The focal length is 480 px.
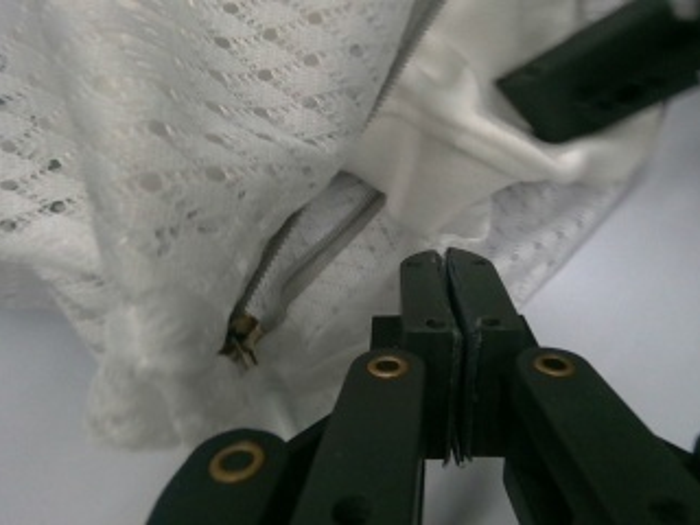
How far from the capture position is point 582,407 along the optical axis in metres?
0.061

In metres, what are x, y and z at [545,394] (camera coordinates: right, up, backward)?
(0.027, -0.018, -0.064)

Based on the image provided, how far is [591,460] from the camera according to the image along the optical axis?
53 mm

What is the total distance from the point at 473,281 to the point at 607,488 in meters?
0.048

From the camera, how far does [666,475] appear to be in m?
0.048

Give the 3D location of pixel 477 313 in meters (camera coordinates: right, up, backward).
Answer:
(0.022, -0.009, -0.080)

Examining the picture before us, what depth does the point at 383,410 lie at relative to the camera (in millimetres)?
63

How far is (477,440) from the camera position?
7.8 cm

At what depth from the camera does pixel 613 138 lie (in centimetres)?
13.5

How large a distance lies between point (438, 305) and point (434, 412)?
0.73 inches

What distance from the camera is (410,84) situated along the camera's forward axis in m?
0.107

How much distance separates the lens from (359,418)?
0.062 meters

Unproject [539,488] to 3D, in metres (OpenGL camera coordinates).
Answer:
(0.027, -0.032, -0.065)

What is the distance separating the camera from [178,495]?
0.054 m

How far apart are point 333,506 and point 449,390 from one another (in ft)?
0.114
